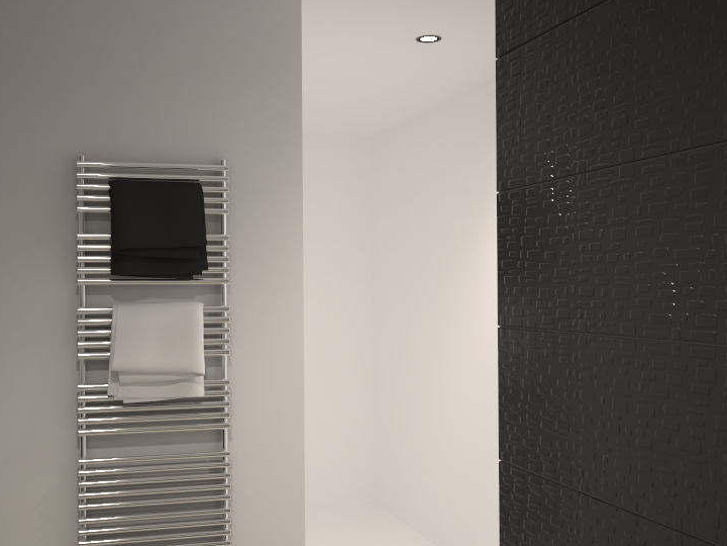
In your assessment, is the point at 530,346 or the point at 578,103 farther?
the point at 530,346

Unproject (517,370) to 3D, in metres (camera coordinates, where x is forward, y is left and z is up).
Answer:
(1.81, -0.31, -0.20)

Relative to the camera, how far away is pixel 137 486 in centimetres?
278

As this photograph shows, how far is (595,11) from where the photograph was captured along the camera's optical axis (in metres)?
1.56

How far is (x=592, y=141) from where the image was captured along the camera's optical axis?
5.14 ft

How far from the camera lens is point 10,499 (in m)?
2.66

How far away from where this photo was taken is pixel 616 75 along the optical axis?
4.92 feet

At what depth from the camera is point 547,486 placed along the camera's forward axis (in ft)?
5.59

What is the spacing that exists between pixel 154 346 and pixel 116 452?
367 millimetres

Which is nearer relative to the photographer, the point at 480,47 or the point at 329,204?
the point at 480,47

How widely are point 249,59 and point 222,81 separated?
119 millimetres

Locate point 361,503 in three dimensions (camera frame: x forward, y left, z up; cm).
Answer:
(617, 1, -159)

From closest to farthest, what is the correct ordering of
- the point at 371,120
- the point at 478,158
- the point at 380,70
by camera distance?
1. the point at 380,70
2. the point at 478,158
3. the point at 371,120

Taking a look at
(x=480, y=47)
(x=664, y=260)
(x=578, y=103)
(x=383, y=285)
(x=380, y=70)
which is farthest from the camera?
(x=383, y=285)

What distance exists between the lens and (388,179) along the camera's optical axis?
5931mm

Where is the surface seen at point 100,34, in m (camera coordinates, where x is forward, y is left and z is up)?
(2.77, 0.82, 0.75)

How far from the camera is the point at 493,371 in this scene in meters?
4.52

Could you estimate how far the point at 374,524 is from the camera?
5.65 metres

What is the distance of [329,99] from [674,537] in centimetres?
391

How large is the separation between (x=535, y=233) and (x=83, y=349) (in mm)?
1566

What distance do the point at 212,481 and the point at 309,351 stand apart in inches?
127

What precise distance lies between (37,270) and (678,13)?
202cm

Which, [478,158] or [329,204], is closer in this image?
[478,158]
